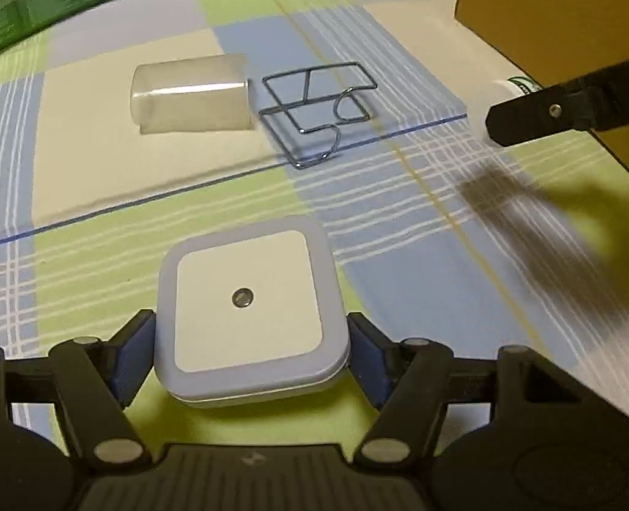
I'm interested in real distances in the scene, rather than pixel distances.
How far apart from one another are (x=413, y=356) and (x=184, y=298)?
0.247 ft

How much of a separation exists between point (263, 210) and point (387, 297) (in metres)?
0.079

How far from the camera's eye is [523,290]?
21.8 centimetres

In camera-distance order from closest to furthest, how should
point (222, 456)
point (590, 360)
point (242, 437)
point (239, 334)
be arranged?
point (222, 456) < point (239, 334) < point (242, 437) < point (590, 360)

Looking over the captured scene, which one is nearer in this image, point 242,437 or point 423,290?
point 242,437

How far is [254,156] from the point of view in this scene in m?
0.259

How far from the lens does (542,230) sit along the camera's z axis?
24.2 centimetres

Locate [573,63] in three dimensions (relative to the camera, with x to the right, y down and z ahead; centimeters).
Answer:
(20.5, -13.8, 28.8)

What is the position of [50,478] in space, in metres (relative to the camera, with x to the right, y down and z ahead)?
(-0.035, 0.032, 0.050)

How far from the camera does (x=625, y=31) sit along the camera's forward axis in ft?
0.754

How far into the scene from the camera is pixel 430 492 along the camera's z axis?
0.057 m

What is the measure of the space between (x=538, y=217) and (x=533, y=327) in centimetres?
7.5

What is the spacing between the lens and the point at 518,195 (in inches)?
10.13

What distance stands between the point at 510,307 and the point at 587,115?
10.6 cm

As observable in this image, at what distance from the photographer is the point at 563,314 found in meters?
0.211

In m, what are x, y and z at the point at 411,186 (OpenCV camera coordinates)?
(0.056, -0.038, 0.254)

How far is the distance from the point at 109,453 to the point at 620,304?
0.257m

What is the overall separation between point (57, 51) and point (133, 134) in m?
0.153

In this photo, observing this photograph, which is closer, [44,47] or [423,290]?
[423,290]

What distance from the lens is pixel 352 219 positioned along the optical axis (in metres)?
0.238

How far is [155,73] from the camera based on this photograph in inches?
9.95

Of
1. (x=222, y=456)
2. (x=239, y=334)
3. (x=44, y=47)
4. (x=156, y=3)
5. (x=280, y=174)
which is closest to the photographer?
(x=222, y=456)

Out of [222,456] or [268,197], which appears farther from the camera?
[268,197]
